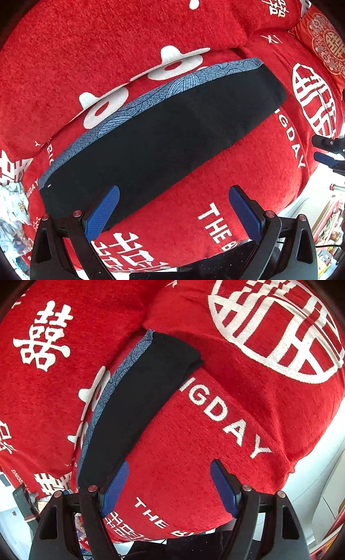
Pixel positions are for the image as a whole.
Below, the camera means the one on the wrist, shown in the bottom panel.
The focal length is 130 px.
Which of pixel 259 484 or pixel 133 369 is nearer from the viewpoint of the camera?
pixel 259 484

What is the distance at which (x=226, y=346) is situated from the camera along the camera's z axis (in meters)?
0.164

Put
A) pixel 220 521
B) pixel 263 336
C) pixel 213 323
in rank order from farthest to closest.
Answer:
pixel 220 521, pixel 213 323, pixel 263 336

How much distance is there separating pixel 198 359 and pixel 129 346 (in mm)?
200

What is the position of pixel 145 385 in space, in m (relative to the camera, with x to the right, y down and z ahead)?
(-0.044, -0.075, 0.232)

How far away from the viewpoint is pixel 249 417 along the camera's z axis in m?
0.164

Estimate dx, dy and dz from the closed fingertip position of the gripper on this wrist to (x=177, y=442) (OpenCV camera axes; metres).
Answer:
(0.011, -0.010, 0.087)

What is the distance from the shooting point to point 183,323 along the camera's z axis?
7.85 inches

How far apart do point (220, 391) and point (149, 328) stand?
23.1 centimetres

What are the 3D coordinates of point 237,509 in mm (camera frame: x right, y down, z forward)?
(41, 50, 61)

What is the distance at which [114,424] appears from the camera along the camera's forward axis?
269 millimetres

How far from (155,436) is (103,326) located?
293 millimetres

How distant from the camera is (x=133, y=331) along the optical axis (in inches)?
10.17

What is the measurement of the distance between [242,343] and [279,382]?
0.080 meters

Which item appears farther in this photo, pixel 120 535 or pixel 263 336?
pixel 120 535

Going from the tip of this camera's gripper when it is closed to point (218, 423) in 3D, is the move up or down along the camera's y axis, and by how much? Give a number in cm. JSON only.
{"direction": "up", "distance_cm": 4.1}

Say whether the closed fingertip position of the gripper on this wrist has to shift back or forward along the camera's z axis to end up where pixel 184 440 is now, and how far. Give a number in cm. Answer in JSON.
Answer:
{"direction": "forward", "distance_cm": 8.2}

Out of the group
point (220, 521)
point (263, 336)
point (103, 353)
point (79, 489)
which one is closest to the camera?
point (263, 336)

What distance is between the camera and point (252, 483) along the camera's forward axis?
16.9 centimetres

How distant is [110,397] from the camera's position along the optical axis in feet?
0.910

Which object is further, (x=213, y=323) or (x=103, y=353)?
(x=103, y=353)

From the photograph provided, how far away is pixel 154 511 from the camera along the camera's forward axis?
25.9 cm

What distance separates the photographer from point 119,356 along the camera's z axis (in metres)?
0.295

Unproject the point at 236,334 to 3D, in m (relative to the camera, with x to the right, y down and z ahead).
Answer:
(0.104, -0.143, 0.149)

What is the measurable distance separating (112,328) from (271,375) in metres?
0.341

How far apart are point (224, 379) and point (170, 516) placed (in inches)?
11.42

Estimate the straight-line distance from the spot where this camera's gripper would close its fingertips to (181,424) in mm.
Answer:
94
